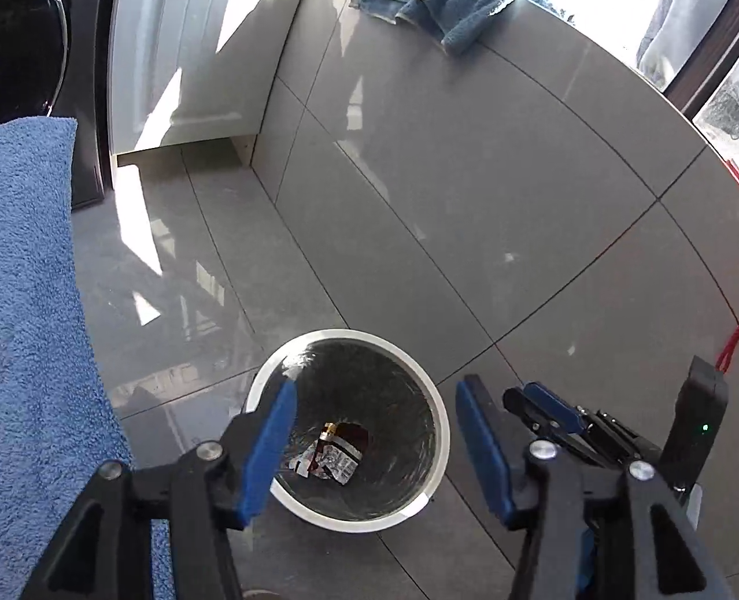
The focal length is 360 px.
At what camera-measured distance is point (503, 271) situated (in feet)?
1.446

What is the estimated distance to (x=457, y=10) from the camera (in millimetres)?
332

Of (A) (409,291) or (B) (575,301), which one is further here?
(A) (409,291)

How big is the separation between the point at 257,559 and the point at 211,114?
94.5 centimetres

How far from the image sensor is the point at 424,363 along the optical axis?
2.044 ft

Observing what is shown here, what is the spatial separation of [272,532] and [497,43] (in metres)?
0.791

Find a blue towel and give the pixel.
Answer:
[0, 339]

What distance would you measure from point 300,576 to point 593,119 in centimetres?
76.8

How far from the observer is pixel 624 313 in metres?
0.325

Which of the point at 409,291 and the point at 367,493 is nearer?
the point at 367,493

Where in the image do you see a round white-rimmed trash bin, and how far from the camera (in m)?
(442, 437), 0.421 m

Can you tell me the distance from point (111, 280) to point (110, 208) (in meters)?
0.222

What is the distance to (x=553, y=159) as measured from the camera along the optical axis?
33.8 cm

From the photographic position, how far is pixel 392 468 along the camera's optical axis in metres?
0.482

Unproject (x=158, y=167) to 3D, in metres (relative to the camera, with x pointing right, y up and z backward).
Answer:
(-0.590, 0.361, -0.810)

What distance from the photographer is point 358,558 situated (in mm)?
511

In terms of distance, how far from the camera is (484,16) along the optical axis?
0.304 m

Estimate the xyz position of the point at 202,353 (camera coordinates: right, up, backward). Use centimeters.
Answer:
(-31.9, -10.4, -62.2)

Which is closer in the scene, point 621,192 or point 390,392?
point 621,192
